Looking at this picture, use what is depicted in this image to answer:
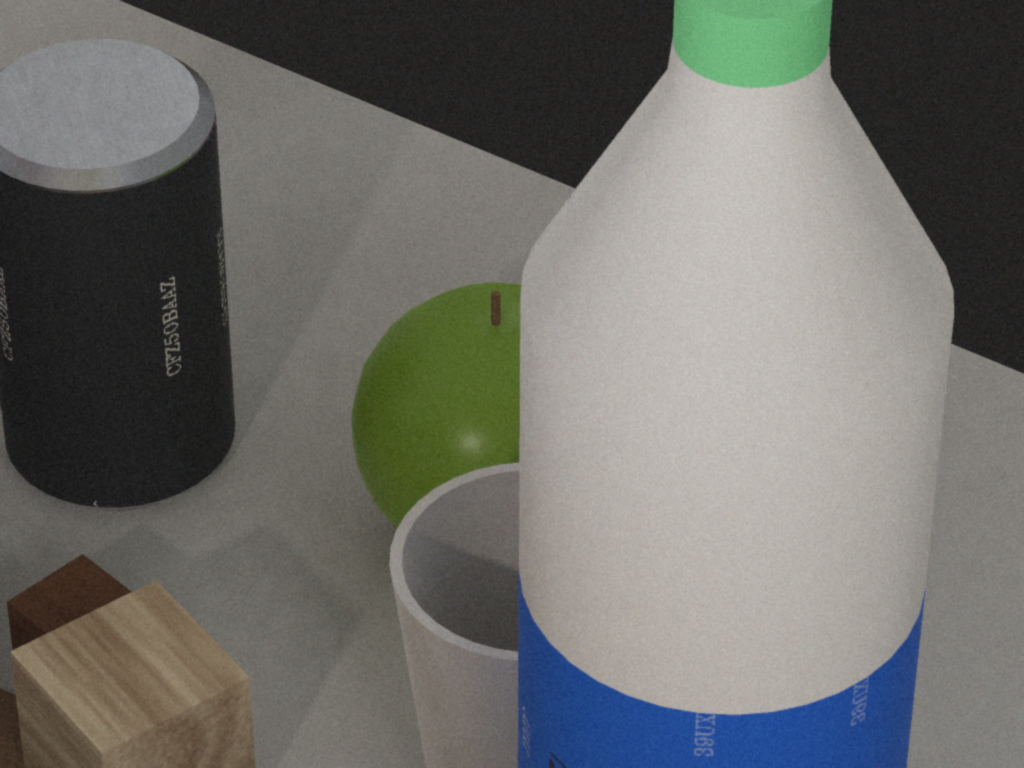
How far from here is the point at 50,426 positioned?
1.023 m

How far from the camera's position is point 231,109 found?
1.187 m

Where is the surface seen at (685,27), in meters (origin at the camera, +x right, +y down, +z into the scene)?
(0.033, -0.067, 0.698)

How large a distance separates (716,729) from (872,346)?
0.098m

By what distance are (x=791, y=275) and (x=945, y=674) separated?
1.013ft

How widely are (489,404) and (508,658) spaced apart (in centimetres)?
12.4

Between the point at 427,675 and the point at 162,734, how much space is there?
2.94 inches

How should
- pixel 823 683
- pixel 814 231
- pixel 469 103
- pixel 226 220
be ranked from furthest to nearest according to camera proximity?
1. pixel 469 103
2. pixel 226 220
3. pixel 823 683
4. pixel 814 231

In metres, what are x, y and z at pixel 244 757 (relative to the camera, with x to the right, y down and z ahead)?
(-0.069, 0.096, 0.948)

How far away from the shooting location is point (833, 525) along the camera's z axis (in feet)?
2.424

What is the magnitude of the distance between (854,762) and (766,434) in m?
0.106

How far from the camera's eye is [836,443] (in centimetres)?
72.4

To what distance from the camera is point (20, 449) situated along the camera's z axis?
1.040m

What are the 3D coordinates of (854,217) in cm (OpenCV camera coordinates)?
(6.6, -3.2, 71.6)

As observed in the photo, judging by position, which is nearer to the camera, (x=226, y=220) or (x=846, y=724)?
(x=846, y=724)

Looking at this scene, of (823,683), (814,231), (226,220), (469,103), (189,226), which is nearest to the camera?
(814,231)

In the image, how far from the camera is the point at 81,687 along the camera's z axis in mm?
928

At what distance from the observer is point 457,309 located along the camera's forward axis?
100.0 cm

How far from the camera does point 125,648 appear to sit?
939 millimetres

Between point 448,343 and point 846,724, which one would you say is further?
point 448,343

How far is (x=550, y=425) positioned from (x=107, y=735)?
8.56 inches

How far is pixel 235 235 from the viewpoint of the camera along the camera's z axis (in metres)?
1.138

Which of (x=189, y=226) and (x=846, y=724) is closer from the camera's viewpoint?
(x=846, y=724)
